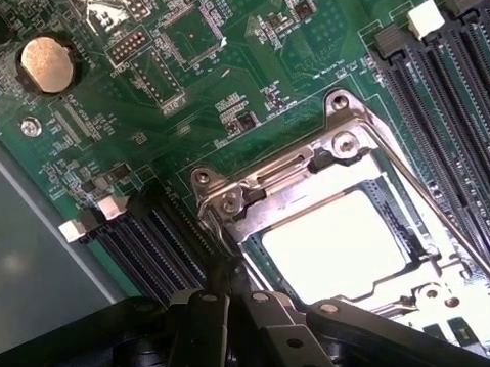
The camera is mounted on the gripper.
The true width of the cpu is 4.2cm.
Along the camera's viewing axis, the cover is 13.9cm out.
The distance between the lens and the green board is 13.7cm.
